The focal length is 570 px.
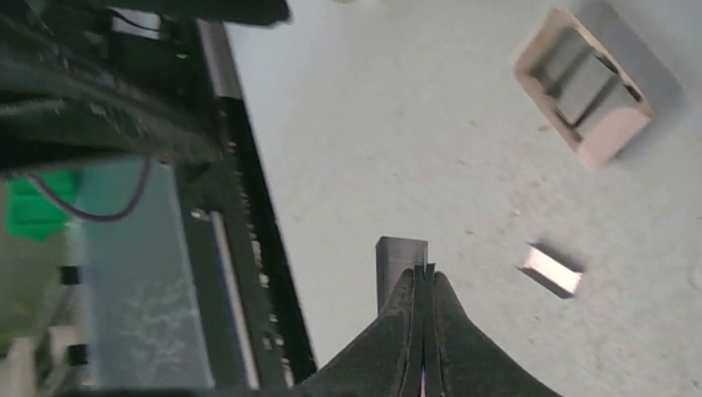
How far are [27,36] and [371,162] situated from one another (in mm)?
211

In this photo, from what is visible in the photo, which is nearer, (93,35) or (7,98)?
(7,98)

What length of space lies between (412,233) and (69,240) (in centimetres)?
79.9

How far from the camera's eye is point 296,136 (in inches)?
16.16

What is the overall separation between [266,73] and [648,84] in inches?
12.16

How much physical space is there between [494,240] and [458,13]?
11.6 cm

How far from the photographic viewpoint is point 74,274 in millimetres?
891

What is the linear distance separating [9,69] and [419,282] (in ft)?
0.38

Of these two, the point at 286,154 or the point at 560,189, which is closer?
the point at 560,189

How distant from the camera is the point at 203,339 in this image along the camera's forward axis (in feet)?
1.68

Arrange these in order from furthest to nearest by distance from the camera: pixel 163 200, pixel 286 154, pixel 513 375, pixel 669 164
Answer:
pixel 163 200
pixel 286 154
pixel 669 164
pixel 513 375

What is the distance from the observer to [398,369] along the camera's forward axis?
0.08 meters

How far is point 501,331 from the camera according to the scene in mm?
253

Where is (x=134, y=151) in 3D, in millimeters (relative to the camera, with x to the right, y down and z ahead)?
(-61, -13, 174)

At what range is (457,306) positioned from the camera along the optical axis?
11.2 cm

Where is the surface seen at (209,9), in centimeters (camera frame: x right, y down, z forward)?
(-4.6, -6.3, 20.0)

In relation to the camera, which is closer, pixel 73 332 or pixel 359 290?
pixel 359 290

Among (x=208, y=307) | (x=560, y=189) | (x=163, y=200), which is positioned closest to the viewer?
(x=560, y=189)

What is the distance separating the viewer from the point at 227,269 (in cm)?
48.4

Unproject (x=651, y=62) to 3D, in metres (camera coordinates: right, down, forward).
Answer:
(0.112, -0.051, 0.202)

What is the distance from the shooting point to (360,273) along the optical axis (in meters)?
0.34

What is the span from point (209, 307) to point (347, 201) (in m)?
0.21

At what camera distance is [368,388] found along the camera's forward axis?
0.07m
